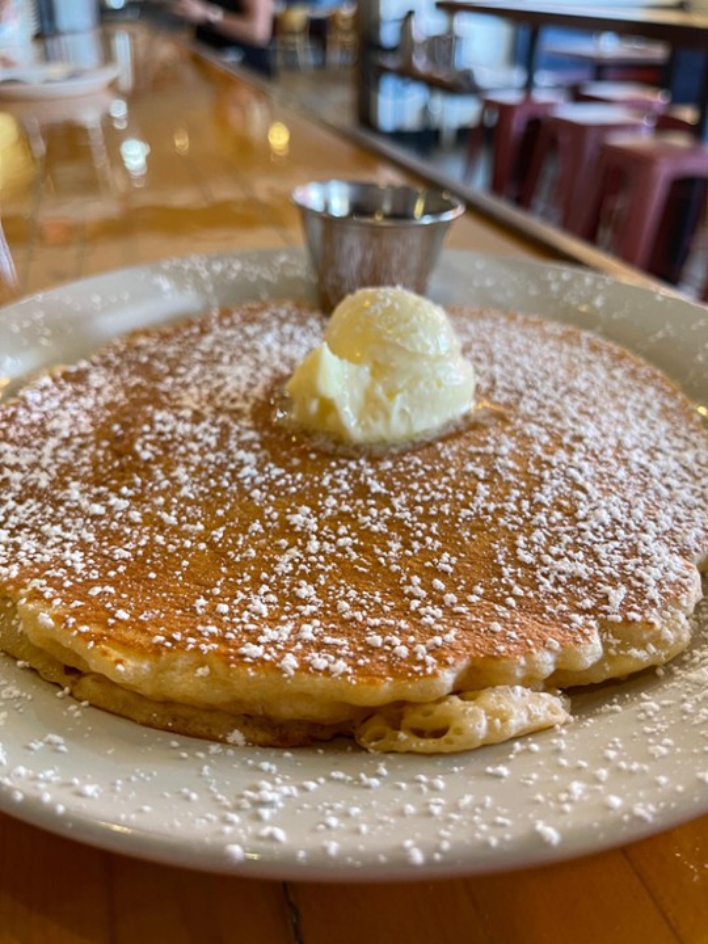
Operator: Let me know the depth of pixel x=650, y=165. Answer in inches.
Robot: 129.0 in
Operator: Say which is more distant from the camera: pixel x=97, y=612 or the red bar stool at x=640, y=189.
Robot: the red bar stool at x=640, y=189
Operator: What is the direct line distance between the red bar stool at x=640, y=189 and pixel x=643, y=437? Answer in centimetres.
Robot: 187.0 cm
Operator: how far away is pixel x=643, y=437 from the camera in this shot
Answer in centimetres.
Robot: 165.7 cm
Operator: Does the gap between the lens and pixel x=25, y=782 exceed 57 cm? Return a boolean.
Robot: true
